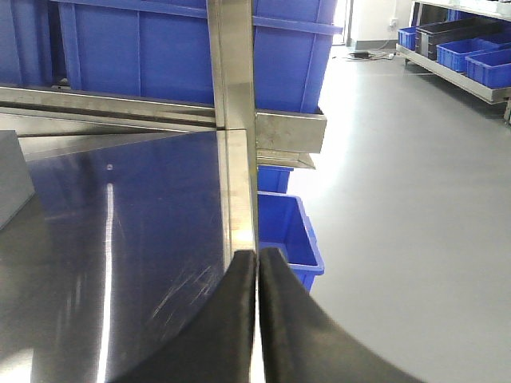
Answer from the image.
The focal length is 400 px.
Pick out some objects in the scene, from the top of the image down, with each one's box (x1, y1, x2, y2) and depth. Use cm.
- blue plastic bin: [0, 0, 53, 86], 66.4 cm
- blue plastic bin: [56, 0, 342, 113], 68.0 cm
- blue plastic bin: [437, 38, 499, 73], 327.2 cm
- blue plastic bin: [466, 49, 511, 89], 277.8 cm
- metal shelf: [0, 86, 327, 153], 64.6 cm
- blue plastic bin: [258, 192, 325, 290], 127.9 cm

